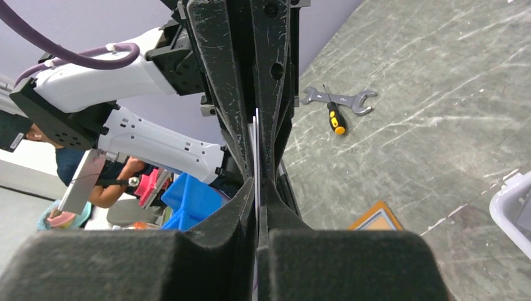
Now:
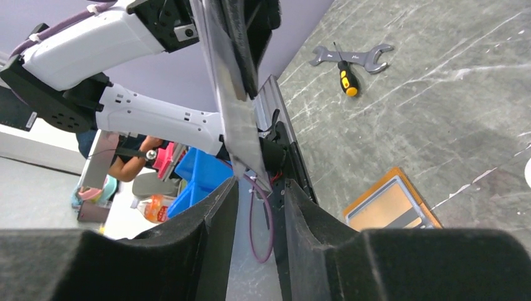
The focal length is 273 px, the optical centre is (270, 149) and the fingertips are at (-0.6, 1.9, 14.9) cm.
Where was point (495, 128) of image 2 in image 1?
[465, 169]
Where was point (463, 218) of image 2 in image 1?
[441, 249]
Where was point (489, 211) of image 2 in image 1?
[463, 243]
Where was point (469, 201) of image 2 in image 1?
[446, 233]
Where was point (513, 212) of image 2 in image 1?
[482, 243]
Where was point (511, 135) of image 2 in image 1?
[477, 175]
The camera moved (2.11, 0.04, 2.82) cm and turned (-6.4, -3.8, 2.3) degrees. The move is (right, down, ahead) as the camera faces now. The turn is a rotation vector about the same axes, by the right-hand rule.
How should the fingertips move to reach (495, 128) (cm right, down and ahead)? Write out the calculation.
Same point in image 1: (465, 169)
Lens distortion: small
With the camera's turn undone = (465, 169) rotated by (6.4, 3.8, -2.3) degrees = (494, 130)
Disparity in y = 130 − 128 = 2 px, too small to triangulate
Depth by eye ≈ 26.8 cm
Right of the camera ≈ 22.5 cm
Down from the camera ≈ -2.1 cm
From the fingertips = (right, down, depth) − fingertips = (22.5, -2.1, 26.8) − (-0.6, 1.9, 14.9) = (23.1, -4.0, 11.9) cm
Is that point where the fingertips would close? no
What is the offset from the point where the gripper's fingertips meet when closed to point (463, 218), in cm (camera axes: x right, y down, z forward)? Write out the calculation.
Same point in image 1: (441, 249)
Lens distortion: small
With the camera's turn undone = (441, 249) rotated by (6.4, 3.8, -2.3) degrees = (464, 212)
Disparity in y = 212 − 218 = -6 px, too small to triangulate
Depth by eye ≈ 26.6 cm
Right of the camera ≈ 19.1 cm
Down from the camera ≈ 6.8 cm
From the fingertips = (right, down, depth) − fingertips = (19.1, 6.8, 26.6) − (-0.6, 1.9, 14.9) = (19.7, 4.9, 11.7) cm
Is that point where the fingertips would close? no
